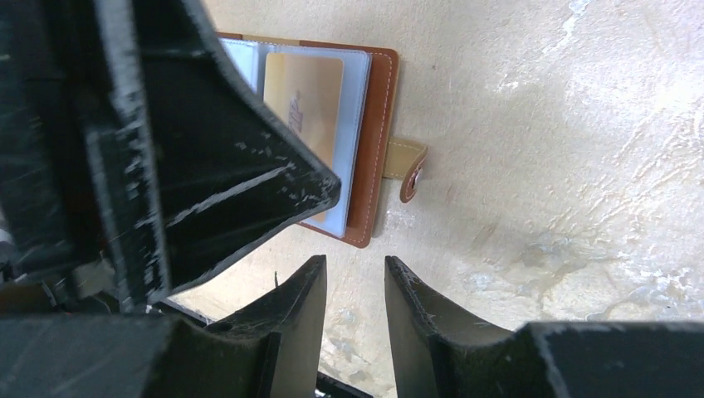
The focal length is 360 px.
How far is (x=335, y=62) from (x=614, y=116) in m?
0.126

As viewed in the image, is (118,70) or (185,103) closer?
(118,70)

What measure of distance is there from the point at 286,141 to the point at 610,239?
0.147 meters

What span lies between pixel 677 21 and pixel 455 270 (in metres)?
0.138

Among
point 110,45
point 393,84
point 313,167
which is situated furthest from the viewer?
point 393,84

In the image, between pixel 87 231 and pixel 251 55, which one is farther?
pixel 251 55

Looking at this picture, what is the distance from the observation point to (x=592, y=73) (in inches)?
5.83

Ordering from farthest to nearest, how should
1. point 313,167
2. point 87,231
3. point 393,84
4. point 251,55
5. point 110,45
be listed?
point 251,55
point 393,84
point 313,167
point 87,231
point 110,45

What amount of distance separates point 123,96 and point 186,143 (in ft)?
0.085

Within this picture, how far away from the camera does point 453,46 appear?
16.8 cm

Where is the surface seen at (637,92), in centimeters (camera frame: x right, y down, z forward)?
(11.2, -4.5, 14.4)

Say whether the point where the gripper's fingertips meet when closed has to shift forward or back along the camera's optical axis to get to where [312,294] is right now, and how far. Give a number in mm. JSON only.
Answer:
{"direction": "back", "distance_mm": 48}

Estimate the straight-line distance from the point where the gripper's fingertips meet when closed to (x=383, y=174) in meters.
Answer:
0.065

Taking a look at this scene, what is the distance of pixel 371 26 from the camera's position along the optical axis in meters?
0.182

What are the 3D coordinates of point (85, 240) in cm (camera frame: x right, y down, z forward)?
(-6.6, 0.9, 8.7)

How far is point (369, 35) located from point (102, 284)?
0.518ft

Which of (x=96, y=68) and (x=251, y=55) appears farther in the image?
(x=251, y=55)

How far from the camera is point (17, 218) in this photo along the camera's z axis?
0.075 m

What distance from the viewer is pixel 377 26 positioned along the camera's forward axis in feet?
0.591

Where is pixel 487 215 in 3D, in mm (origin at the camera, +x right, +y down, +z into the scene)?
(64, 6, 179)

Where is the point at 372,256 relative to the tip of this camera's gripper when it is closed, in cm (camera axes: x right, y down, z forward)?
(1.0, 0.5, 6.5)

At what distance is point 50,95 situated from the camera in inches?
2.92

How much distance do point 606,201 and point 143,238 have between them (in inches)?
6.92

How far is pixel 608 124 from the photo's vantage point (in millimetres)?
150

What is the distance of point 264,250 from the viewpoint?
9.74 inches

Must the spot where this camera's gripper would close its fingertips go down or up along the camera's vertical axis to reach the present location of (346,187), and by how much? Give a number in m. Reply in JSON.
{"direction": "up", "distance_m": 0.035}

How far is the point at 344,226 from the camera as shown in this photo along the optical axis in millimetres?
193
